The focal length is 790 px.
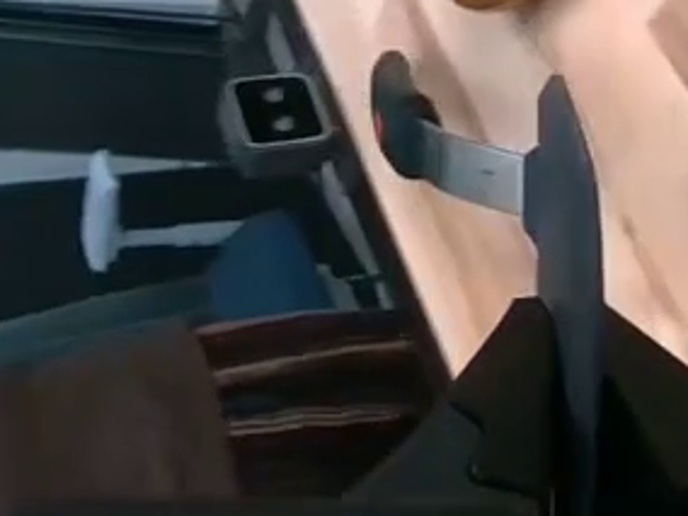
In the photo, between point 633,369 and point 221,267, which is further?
point 221,267

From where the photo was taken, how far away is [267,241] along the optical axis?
4.765 ft

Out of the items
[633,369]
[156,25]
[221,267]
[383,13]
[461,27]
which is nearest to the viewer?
[633,369]

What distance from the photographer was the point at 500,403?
0.239 ft

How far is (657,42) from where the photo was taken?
213mm

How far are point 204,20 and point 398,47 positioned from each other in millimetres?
2731

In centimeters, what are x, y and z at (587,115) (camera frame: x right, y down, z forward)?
(7.9, -4.7, 24.5)

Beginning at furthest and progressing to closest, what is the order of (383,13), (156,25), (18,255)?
(156,25) → (18,255) → (383,13)

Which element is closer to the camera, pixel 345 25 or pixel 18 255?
pixel 345 25

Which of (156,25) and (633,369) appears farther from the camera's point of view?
(156,25)

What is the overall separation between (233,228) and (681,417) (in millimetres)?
1609

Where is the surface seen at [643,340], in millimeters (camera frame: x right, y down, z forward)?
(34, 10, 86)

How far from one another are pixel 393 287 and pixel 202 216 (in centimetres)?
131.5

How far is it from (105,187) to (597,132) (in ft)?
4.476

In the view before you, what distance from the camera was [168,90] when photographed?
9.484 ft

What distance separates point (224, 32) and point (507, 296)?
280.4cm

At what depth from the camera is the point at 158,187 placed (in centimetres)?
174.2

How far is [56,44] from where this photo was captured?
9.121 ft

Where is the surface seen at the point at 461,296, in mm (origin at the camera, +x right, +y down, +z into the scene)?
(51, 16, 334)

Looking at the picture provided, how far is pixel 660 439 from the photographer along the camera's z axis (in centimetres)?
6.4

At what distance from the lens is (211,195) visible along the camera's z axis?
176.7 cm

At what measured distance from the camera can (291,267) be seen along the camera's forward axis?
140.7 cm

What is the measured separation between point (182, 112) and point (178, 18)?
338 millimetres
